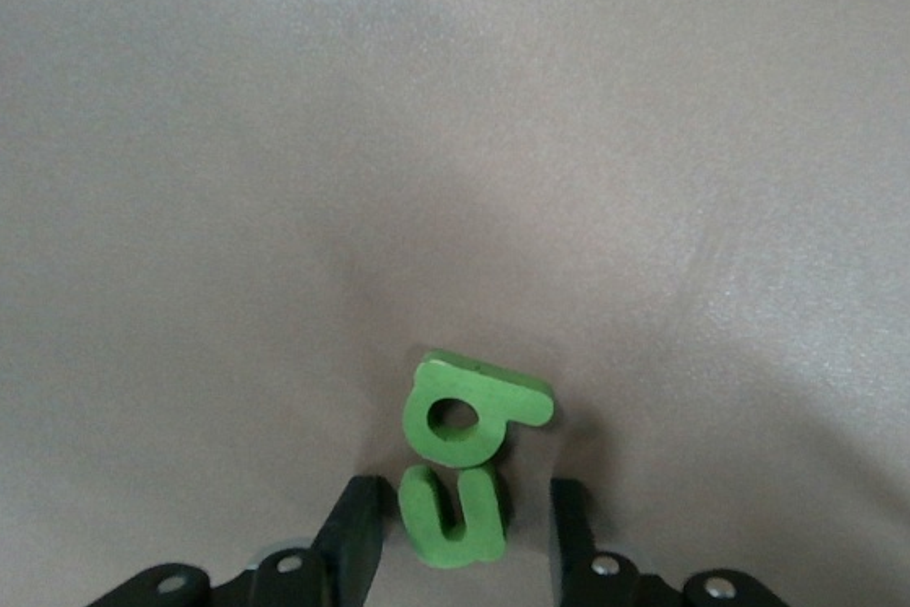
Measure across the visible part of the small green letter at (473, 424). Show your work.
Real size ~ 2.5 cm
Edge pixels: (461, 466), (492, 365)
Size in the image = sqrt((492 - 461)**2 + (466 - 365)**2) = 106 px
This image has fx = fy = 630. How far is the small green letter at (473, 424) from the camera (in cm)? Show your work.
Depth = focal length * real size / size in the image = 630 * 2.5 / 106 = 14.9 cm
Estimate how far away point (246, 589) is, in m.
0.12
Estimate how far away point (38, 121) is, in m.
0.14
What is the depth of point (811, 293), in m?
0.14
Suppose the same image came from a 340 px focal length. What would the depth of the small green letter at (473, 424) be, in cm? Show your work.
Depth = focal length * real size / size in the image = 340 * 2.5 / 106 = 8.0 cm
